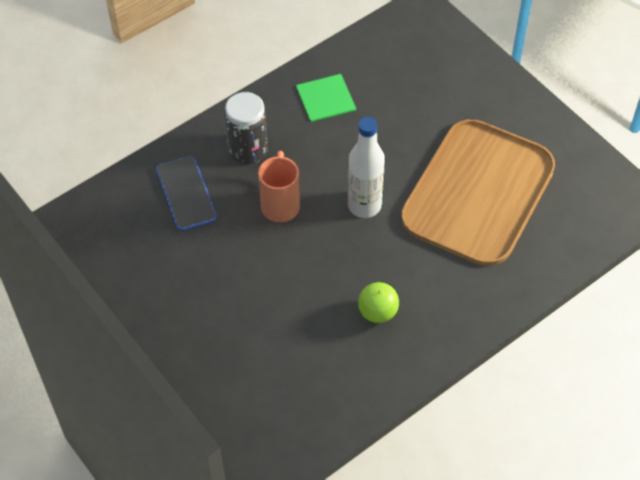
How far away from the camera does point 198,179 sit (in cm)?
234.7

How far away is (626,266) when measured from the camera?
3268 millimetres

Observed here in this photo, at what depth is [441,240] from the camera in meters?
2.278

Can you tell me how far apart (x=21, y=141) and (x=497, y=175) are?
1.613 m

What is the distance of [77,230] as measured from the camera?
2296 mm

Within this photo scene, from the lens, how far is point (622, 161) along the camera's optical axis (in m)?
2.376

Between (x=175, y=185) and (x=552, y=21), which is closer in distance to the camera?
(x=175, y=185)

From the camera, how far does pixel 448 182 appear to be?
234.7cm

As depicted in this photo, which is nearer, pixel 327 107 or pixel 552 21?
pixel 327 107

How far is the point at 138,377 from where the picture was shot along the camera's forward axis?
5.822 feet

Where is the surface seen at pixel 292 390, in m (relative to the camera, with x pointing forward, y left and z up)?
(2.121, 0.045, -0.247)

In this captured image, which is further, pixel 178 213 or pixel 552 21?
pixel 552 21

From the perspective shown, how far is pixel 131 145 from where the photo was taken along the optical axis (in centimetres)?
348.5

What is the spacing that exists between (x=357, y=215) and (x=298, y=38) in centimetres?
149.1

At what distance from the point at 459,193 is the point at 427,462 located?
2.882ft

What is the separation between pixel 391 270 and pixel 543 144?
15.76 inches

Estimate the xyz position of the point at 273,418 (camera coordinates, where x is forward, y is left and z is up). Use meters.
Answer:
(2.094, 0.075, -0.290)
